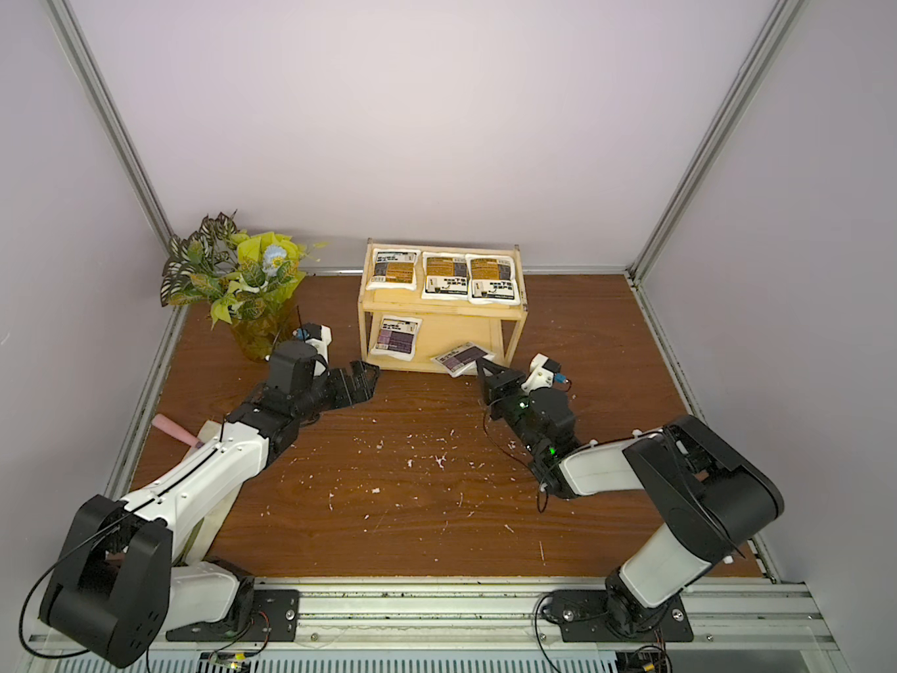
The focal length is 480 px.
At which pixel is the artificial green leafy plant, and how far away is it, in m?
(217, 264), 1.025 m
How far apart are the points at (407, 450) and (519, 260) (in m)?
0.43
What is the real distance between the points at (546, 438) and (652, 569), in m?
0.20
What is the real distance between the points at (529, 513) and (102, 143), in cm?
108.1
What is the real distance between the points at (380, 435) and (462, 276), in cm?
35.6
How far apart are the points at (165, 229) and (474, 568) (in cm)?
98.5
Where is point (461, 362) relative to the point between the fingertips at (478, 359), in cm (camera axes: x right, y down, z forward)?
-2.9, 0.8, 2.0
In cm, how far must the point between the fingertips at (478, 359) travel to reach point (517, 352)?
9.6
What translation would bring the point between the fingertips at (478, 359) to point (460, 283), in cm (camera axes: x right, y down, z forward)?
-3.4, -14.5, 0.4
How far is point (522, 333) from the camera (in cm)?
90.1
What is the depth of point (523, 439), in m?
0.78
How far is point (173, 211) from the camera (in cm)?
113.7
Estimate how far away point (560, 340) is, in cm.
110.8
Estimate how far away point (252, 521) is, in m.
0.85
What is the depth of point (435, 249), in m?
0.98
